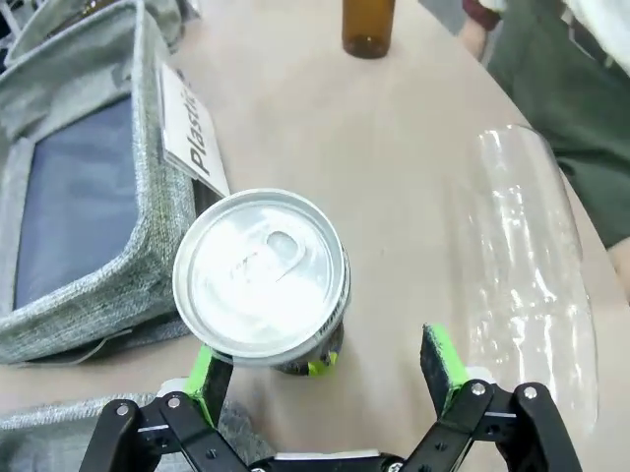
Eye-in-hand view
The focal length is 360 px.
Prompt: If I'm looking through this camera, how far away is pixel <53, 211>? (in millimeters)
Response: 268 mm

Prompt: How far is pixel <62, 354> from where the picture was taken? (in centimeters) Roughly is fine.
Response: 19 cm

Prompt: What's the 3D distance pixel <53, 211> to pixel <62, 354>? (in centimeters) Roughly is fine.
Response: 15 cm

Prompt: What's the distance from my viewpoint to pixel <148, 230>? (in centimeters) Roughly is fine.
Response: 15 cm

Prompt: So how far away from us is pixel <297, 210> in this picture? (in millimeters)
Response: 113 mm

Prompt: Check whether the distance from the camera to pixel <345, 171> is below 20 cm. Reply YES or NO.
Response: NO

